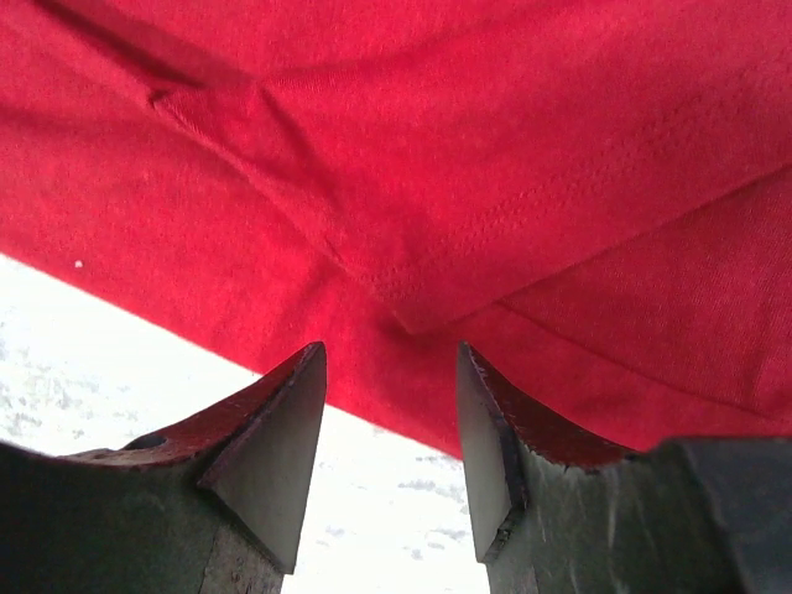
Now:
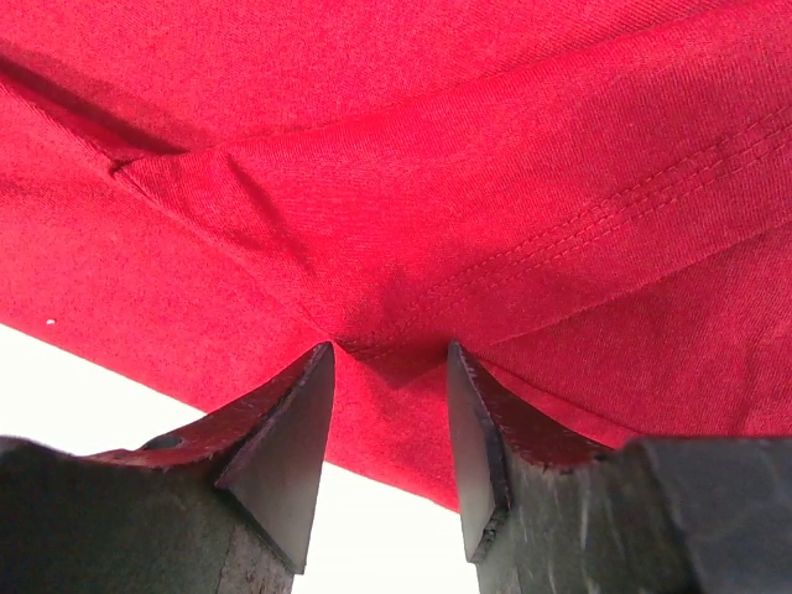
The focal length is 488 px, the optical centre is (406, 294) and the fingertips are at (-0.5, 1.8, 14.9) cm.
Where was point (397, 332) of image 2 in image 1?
[418, 272]
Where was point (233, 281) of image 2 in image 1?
[259, 221]
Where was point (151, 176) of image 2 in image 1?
[189, 106]
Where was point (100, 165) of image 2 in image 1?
[140, 94]
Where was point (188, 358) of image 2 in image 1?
[211, 301]
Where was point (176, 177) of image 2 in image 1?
[212, 109]
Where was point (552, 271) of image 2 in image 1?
[574, 211]
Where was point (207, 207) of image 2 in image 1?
[241, 136]
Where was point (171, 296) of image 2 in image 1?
[197, 237]
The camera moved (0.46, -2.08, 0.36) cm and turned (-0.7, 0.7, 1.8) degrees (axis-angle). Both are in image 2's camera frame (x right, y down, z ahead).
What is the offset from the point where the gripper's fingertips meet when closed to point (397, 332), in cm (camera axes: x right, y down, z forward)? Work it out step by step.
In image 1: (418, 272)
Lens distortion: small
With the camera's turn undone = (418, 272) rotated by (0.7, -0.7, -1.8) degrees = (411, 266)
Disparity in y = 266 - 332 = -66 px
Pixels from centre = 266 - 294 = -28 px
Depth = (focal length * move down - pixels from centre * move ahead) / disparity = (488 * (-2.08) - (-28) * 0.36) / (-66) = (-1015.04 - (-10.08)) / (-66) = -1004.96 / (-66) = 15.2 cm
Right of the camera = (x - centre x) * depth / focal length = (397 - 406) * 15.2 / 488 = -0.3 cm
Down from the camera = (y - centre y) * depth / focal length = (332 - 294) * 15.2 / 488 = 1.2 cm
From the fingertips = (right, down, depth) - fingertips = (-0.3, 1.2, 15.2) - (-0.5, 1.8, 14.9) = (0.2, -0.6, 0.3) cm
Between the fingers? maybe
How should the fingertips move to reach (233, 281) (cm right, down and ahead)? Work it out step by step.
In image 1: (259, 221)
Lens distortion: small
With the camera's turn undone = (259, 221) rotated by (0.7, -0.7, -1.8) degrees = (250, 219)
Disparity in y = 219 - 281 = -62 px
Pixels from centre = 219 - 294 = -75 px
Depth = (focal length * move down - pixels from centre * move ahead) / disparity = (488 * (-2.08) - (-75) * 0.36) / (-62) = (-1015.04 - (-27)) / (-62) = -988.04 / (-62) = 15.9 cm
Right of the camera = (x - centre x) * depth / focal length = (233 - 406) * 15.9 / 488 = -5.6 cm
Down from the camera = (y - centre y) * depth / focal length = (281 - 294) * 15.9 / 488 = -0.4 cm
From the fingertips = (right, down, depth) - fingertips = (-5.6, -0.4, 15.9) - (-0.5, 1.8, 14.9) = (-5.1, -2.2, 1.0) cm
Between the fingers? no
